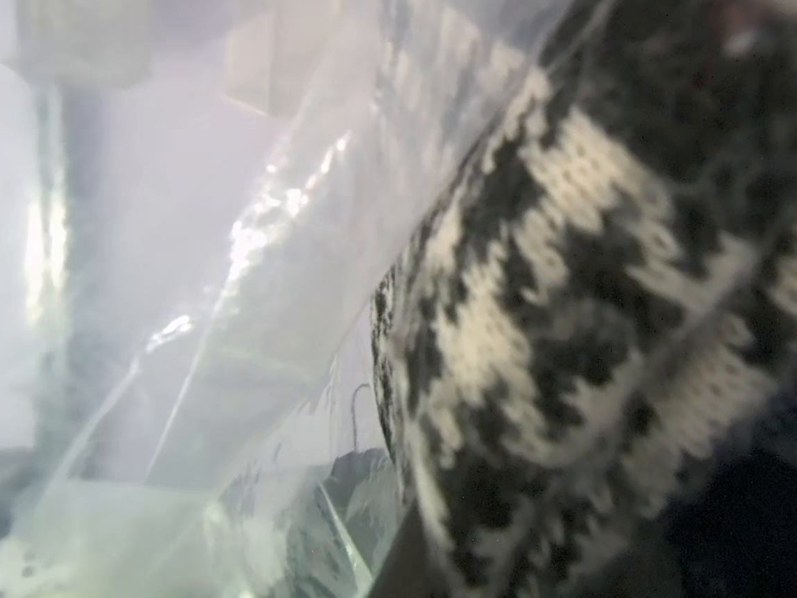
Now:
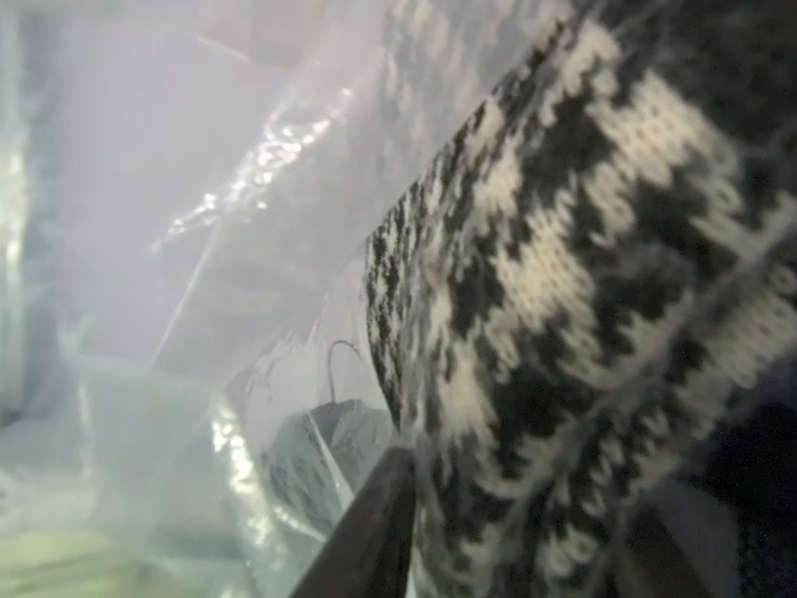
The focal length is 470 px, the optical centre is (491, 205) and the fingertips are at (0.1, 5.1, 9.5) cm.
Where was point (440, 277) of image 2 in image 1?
[398, 345]
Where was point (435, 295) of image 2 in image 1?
[397, 365]
